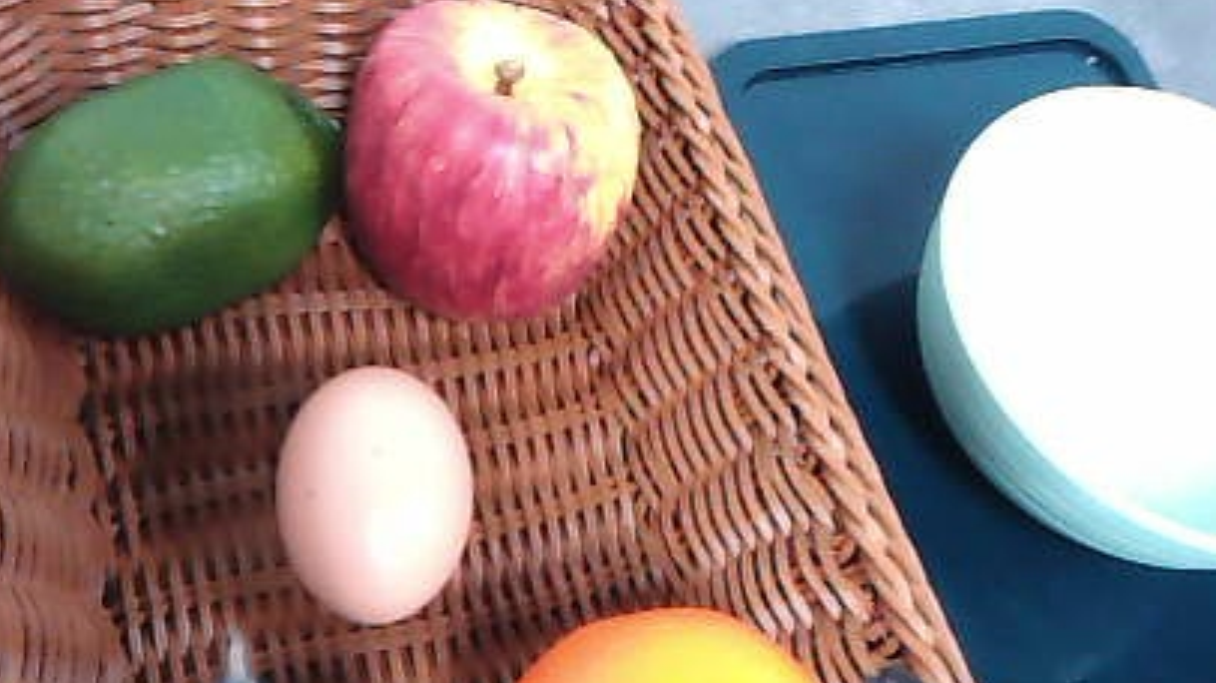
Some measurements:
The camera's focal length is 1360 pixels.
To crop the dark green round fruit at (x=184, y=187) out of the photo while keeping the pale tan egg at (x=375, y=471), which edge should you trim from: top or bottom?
top
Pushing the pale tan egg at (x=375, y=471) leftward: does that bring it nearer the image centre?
no
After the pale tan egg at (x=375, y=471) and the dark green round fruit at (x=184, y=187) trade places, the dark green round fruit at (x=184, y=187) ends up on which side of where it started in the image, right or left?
right
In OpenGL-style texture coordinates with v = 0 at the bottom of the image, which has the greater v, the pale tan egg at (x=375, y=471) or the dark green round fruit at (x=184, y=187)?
the dark green round fruit
